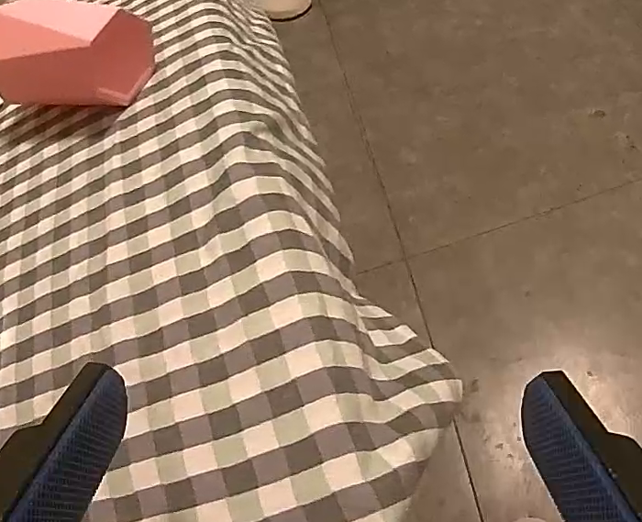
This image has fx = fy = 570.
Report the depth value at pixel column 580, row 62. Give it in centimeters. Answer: 91.2 centimeters
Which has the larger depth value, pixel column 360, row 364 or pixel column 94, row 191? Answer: Pixel column 94, row 191
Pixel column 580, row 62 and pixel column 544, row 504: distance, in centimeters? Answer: 75.6 centimeters
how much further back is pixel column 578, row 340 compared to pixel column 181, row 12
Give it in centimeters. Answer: 34.2 centimeters
